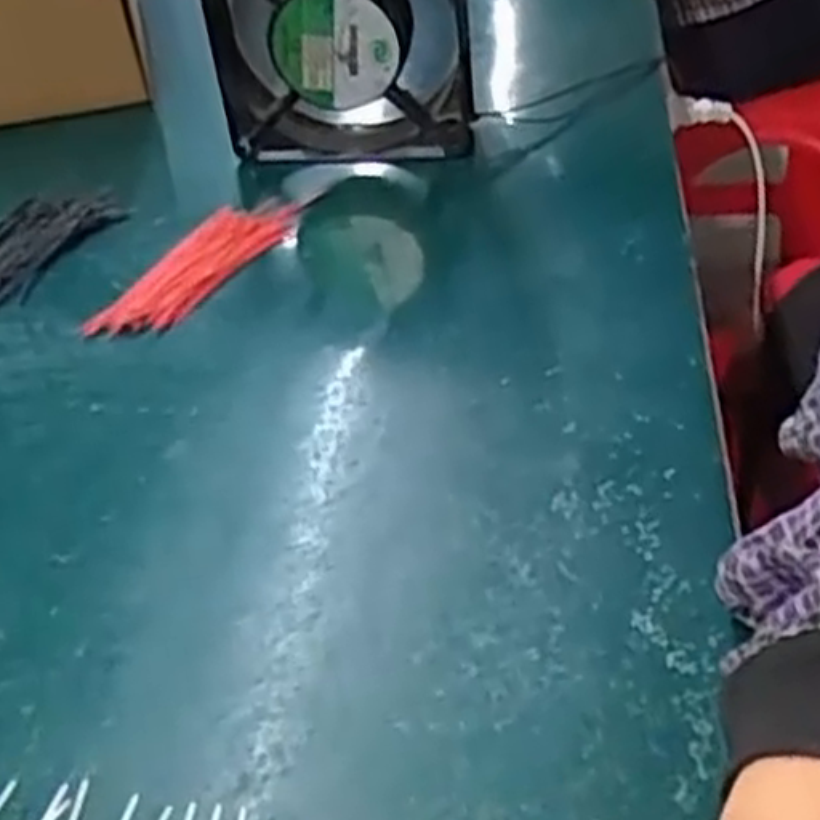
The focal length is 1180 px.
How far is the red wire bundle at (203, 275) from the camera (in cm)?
52.0
